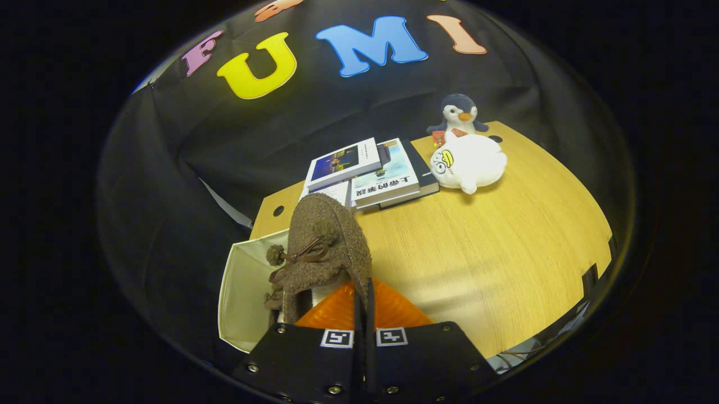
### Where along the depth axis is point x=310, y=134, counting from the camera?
Approx. 66.0 cm

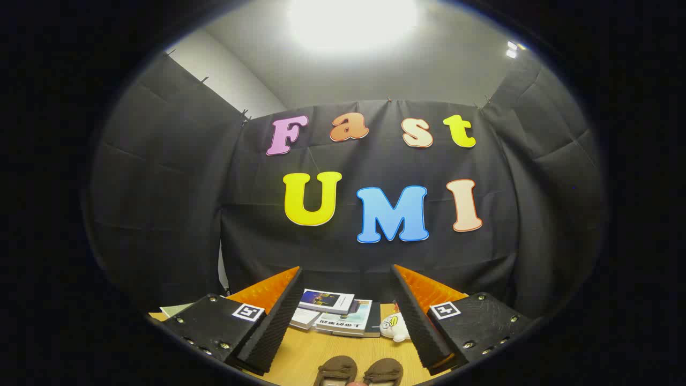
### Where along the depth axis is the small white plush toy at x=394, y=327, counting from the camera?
Approx. 37.2 cm

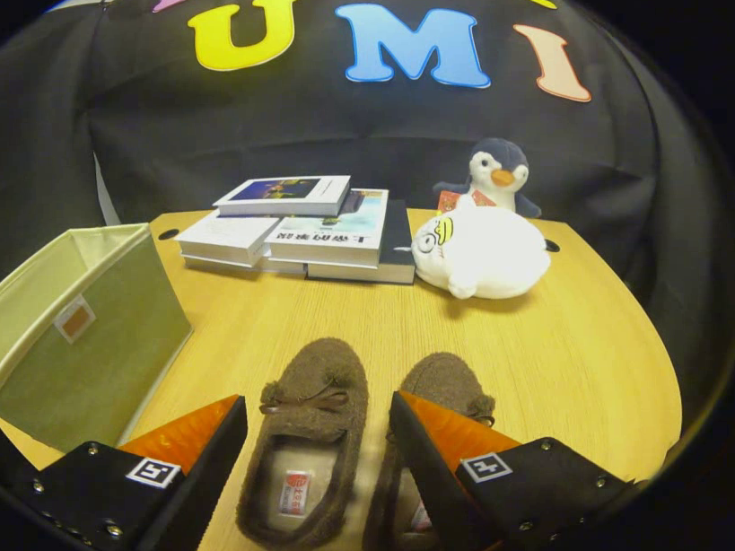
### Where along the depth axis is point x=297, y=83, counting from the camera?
Approx. 55.5 cm

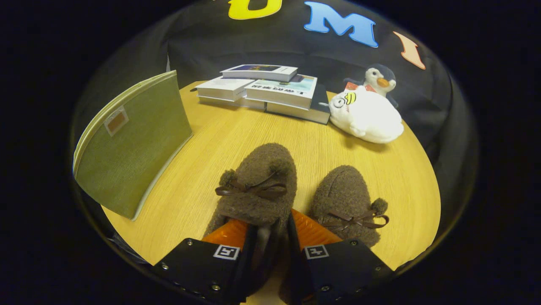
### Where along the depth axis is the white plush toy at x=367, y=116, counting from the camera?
Approx. 22.8 cm

